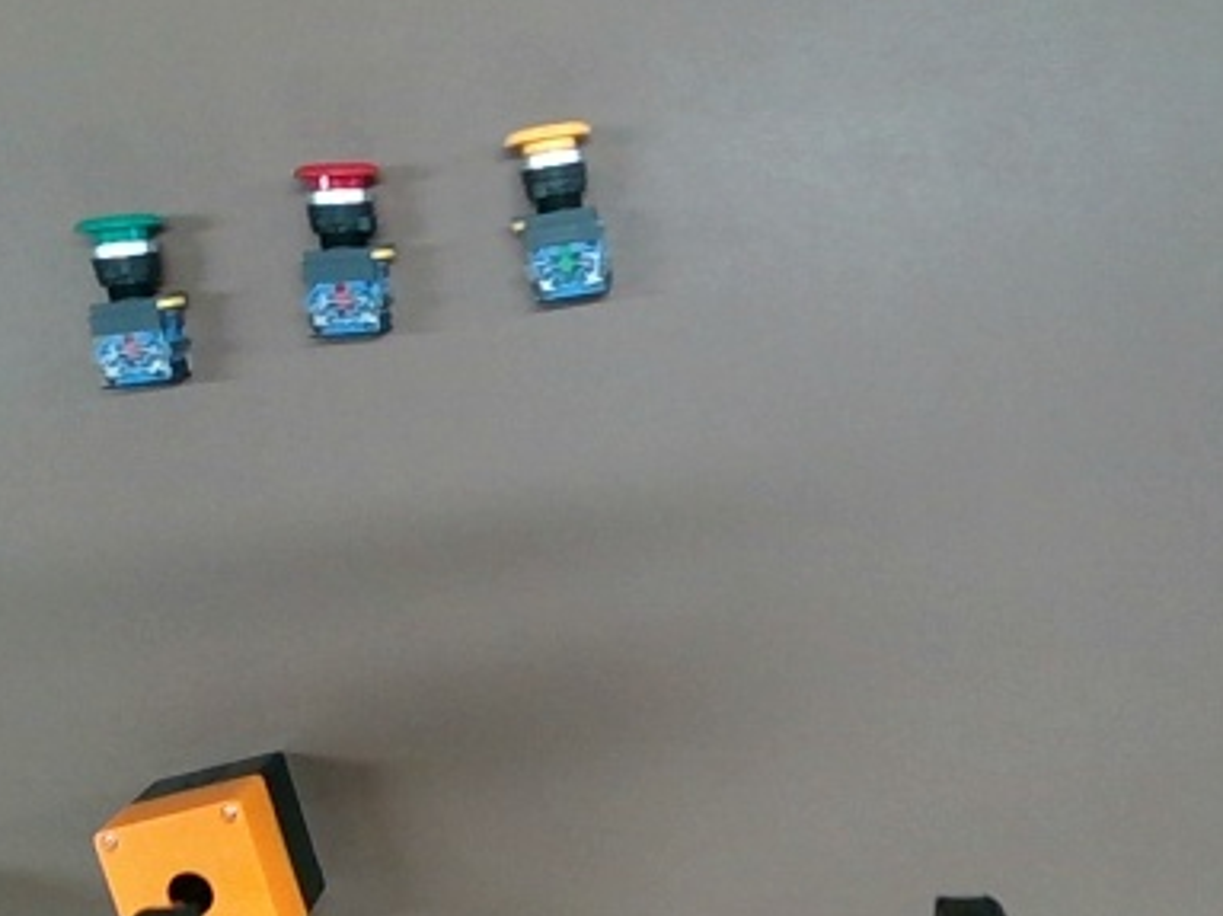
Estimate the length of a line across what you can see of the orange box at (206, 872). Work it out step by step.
True size ≈ 9.0 cm
Edges: (116, 902), (307, 840)
Size in the image = √((307 - 116)² + (902 - 840)²) = 201 px
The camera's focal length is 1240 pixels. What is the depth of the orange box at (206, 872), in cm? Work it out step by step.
Distance = focal length · true size / size in the image = 1240 · 9.0 / 201 = 55.5 cm
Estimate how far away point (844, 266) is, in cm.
58.0
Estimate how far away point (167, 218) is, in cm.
58.5
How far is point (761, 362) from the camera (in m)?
0.59
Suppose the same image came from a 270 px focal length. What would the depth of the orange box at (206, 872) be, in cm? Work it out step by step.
Distance = focal length · true size / size in the image = 270 · 9.0 / 201 = 12.1 cm
